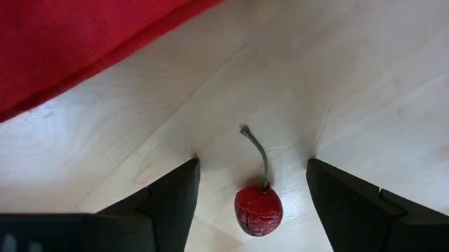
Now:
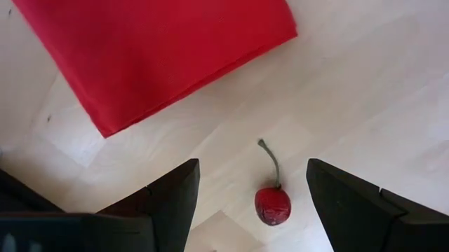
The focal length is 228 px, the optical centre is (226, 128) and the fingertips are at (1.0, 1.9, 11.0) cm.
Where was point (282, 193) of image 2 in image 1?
[271, 195]
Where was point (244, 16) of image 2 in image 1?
out of view
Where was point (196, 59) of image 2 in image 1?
out of view
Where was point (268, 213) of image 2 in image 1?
[254, 223]
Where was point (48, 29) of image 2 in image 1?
out of view
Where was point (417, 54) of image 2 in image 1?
out of view
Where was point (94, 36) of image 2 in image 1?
out of view
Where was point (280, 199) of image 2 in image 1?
[269, 204]
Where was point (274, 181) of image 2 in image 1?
[261, 179]
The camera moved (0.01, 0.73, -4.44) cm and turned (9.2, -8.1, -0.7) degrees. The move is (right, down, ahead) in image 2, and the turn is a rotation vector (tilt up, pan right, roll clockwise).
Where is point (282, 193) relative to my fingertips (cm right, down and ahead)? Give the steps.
Same point in image 1: (271, 195)
Lens distortion: small
With the camera's turn undone = (271, 195) rotated by (-9.2, 8.1, 0.7) degrees = (309, 242)
Disparity in y = 242 - 193 = 49 px
Pixels from centre = 242 - 128 = 114 px
Depth = (focal length * move down - pixels from centre * move ahead) / disparity = (228 * 0.73 - 114 * (-4.44)) / 49 = (166.44 - (-506.16)) / 49 = 672.6 / 49 = 13.7 cm
Right of the camera = (x - centre x) * depth / focal length = (282 - 226) * 13.7 / 228 = 3.4 cm
Down from the camera = (y - centre y) * depth / focal length = (193 - 128) * 13.7 / 228 = 3.9 cm
Offset = (right, down, depth) - fingertips = (3.4, 3.9, 13.7) - (1.0, 1.9, 11.0) = (2.4, 2.0, 2.7) cm
Between the fingers? no
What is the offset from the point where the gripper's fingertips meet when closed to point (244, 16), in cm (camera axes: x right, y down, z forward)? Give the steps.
Same point in image 1: out of view, so can't triangulate
Depth: about 9.4 cm
Right of the camera = (x - centre x) * depth / focal length = (244 - 226) * 9.4 / 228 = 0.7 cm
Down from the camera = (y - centre y) * depth / focal length = (16 - 128) * 9.4 / 228 = -4.6 cm
Offset = (right, down, depth) - fingertips = (0.7, -4.6, 9.4) - (1.0, 1.9, 11.0) = (-0.3, -6.5, -1.6) cm
Between the fingers? no
